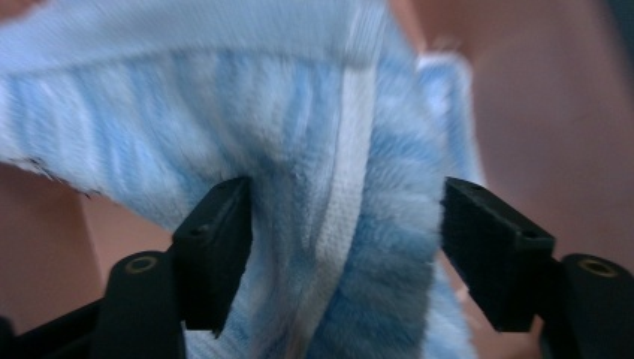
Q: How do the surface at (45, 296) and the surface at (543, 217) compare, which is closer to the camera? Use a full sentence.
A: Looking at the surface at (45, 296) and the surface at (543, 217), the camera sits closer to the surface at (45, 296).
Q: Depth check: is the surface at (513, 252) in front of the surface at (519, 80) from the camera's point of view? Reply YES or NO.
A: YES
Q: Camera-to-surface at (468, 26) range? Use mm. A rough figure will do. Use a full sentence.
A: The surface at (468, 26) sits 178 mm from the camera.
